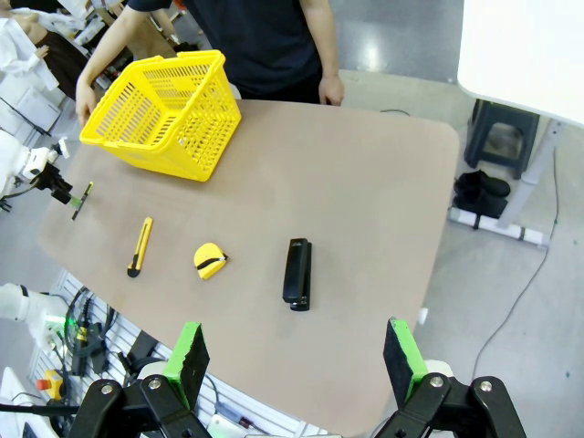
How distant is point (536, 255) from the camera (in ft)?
4.00

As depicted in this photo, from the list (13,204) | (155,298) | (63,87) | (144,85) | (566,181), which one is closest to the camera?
(155,298)

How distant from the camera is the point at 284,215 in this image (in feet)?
2.05

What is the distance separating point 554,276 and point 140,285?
159.8 cm

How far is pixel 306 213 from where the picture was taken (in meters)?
0.61

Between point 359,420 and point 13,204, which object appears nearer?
point 359,420

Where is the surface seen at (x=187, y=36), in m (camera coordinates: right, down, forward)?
(-1.012, -1.843, 2.730)

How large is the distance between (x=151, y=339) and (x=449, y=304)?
3.833ft

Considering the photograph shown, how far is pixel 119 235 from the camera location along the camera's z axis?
75.7 centimetres

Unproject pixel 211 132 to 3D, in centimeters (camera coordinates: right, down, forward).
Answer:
(-17.1, -20.0, 66.8)

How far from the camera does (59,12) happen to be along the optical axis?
5.209ft

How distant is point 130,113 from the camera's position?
78.0 cm

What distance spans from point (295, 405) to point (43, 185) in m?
0.81

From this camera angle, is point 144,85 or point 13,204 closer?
point 144,85

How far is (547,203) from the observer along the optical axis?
127.5 cm

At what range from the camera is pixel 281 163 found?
0.67 meters

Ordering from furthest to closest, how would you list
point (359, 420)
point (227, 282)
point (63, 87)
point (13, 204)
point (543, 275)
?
1. point (13, 204)
2. point (63, 87)
3. point (543, 275)
4. point (227, 282)
5. point (359, 420)

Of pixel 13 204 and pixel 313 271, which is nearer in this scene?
pixel 313 271

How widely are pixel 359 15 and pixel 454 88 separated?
106.7 centimetres

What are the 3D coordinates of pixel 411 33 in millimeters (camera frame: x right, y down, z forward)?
(841, -1372, 1959)

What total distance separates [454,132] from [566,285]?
3.805 ft

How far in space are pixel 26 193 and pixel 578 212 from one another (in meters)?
4.65

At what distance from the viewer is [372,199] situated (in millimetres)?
579
